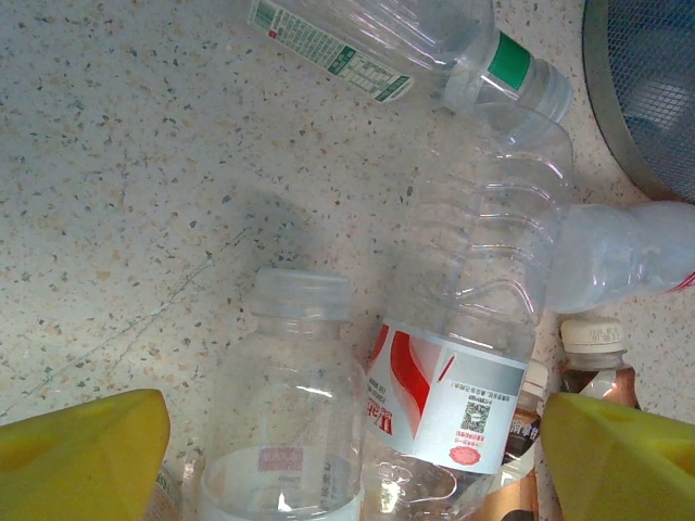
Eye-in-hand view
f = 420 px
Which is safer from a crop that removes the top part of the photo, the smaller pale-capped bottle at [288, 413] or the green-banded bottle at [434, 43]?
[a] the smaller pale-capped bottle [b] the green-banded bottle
[a]
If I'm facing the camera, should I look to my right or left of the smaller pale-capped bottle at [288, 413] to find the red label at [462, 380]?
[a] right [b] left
[b]
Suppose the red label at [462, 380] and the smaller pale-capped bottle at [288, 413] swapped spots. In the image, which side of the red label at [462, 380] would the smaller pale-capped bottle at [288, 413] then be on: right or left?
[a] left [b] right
[b]
